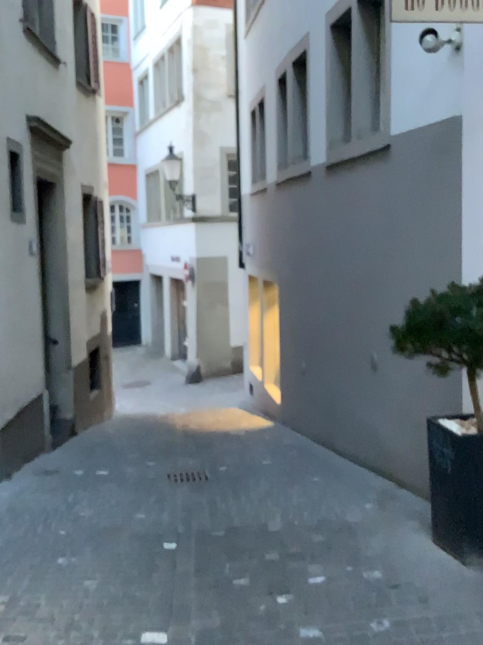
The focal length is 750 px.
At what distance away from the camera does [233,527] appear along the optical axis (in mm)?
5012

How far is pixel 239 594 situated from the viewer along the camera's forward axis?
12.4ft

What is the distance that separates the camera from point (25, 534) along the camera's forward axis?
4830mm

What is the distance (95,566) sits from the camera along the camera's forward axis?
4.25 meters

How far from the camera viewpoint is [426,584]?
12.4ft

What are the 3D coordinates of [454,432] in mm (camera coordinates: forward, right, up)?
(4257, 1204, -621)

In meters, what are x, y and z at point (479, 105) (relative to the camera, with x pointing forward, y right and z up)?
(4.44, 1.42, 1.30)

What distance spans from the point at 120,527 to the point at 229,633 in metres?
1.86

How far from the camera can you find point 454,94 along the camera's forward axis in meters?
4.33

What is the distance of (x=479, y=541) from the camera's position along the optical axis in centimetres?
407

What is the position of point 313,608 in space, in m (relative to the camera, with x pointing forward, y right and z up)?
(3.55, 0.34, -1.33)

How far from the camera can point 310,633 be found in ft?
10.7

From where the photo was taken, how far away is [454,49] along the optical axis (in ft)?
12.9
